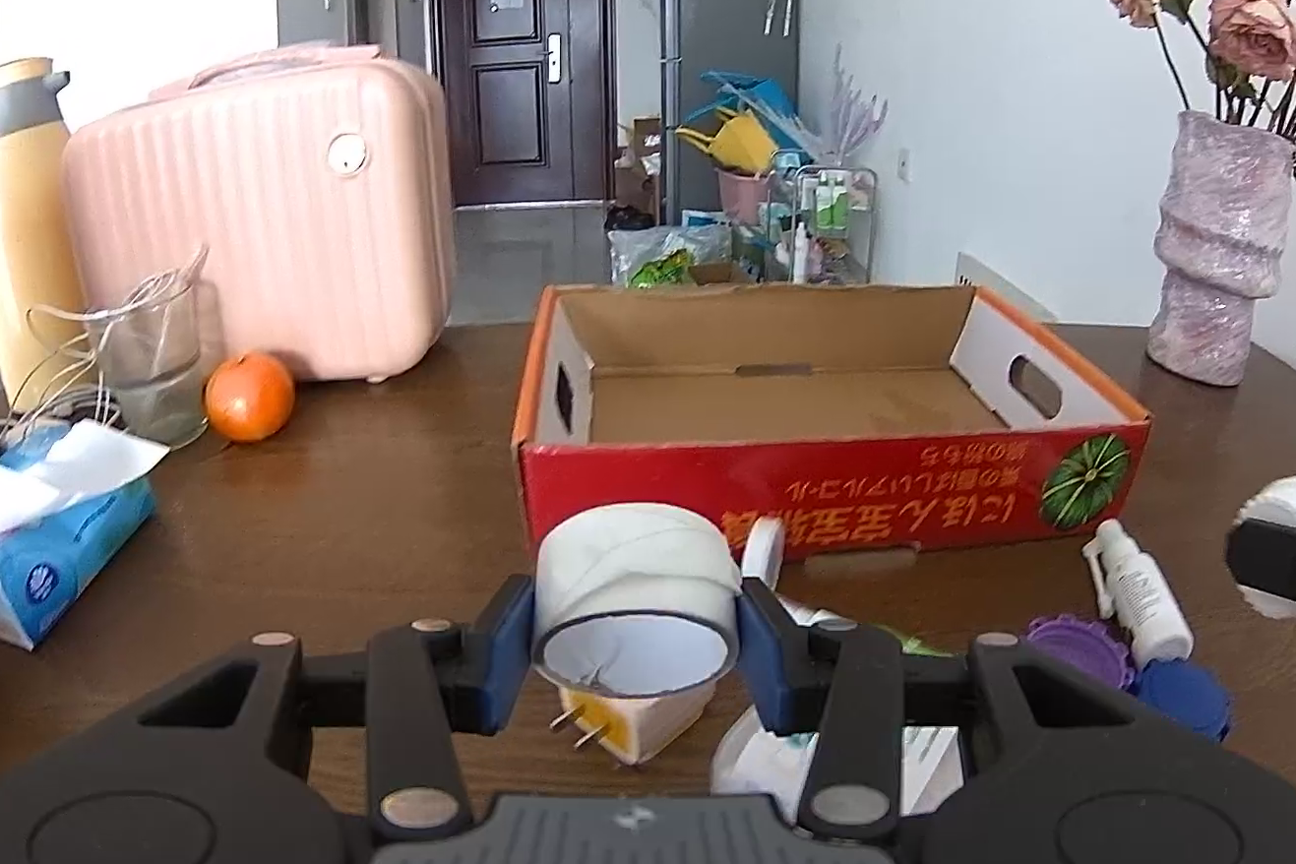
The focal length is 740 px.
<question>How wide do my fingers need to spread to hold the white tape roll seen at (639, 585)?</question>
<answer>0.038 m</answer>
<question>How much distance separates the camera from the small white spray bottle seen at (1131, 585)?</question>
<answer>0.283 m</answer>
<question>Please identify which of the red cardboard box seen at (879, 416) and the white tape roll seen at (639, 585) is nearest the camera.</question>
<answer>the white tape roll</answer>
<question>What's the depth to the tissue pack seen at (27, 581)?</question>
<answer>0.264 m</answer>
